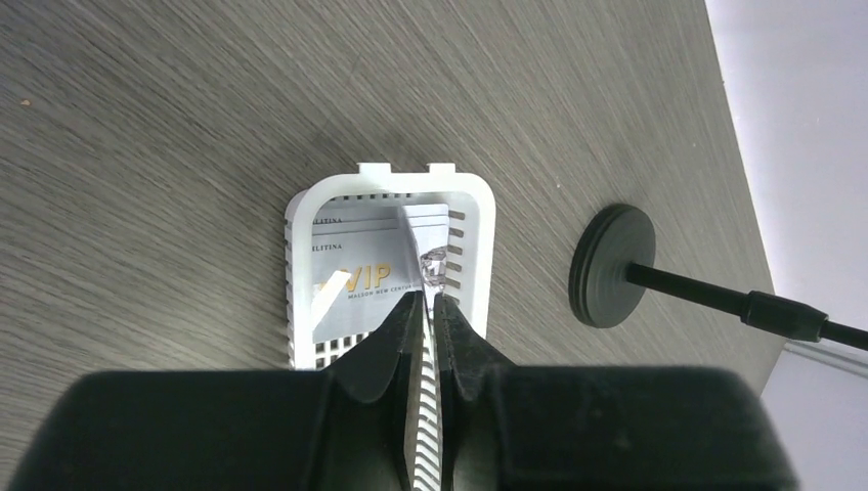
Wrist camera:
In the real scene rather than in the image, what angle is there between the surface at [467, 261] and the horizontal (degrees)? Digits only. 81
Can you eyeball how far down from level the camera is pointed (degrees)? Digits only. 50
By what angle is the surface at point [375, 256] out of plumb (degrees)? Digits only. 88
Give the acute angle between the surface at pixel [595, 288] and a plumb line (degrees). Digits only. 79
